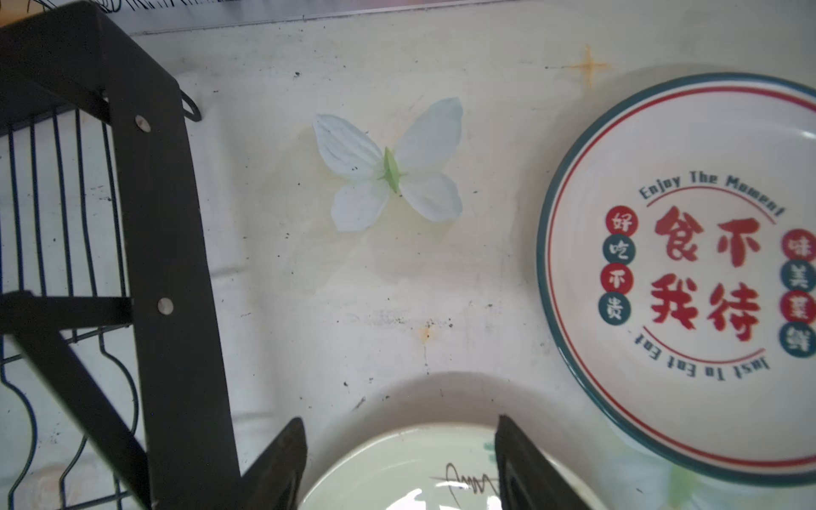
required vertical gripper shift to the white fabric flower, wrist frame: up 58 millimeters
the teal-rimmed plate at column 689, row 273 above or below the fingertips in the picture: above
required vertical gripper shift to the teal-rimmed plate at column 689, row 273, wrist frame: up 11 millimeters
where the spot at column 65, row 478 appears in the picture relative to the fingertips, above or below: below
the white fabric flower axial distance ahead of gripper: 143 millimeters
